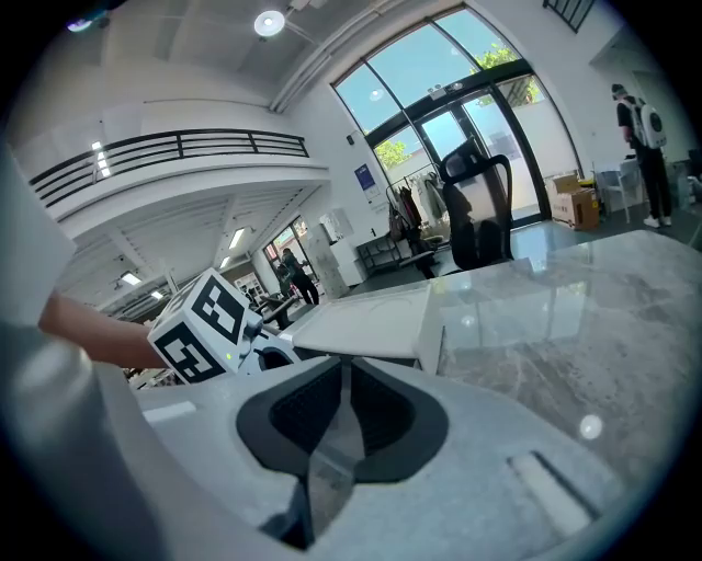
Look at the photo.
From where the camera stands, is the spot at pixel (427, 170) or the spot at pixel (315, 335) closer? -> The spot at pixel (315, 335)
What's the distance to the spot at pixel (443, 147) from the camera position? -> 2.21 m
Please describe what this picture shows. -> A fisheye view from a gripper shows a marbled tabletop with a white box-like object on it, in a bright, high-ceilinged room with a balcony, tall windows and people in the background.
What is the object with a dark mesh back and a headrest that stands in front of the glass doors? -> It is an office chair.
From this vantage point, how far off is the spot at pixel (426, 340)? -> 0.18 m
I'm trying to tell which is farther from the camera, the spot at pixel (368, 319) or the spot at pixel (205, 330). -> The spot at pixel (368, 319)
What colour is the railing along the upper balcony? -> The railing along the upper balcony is black.
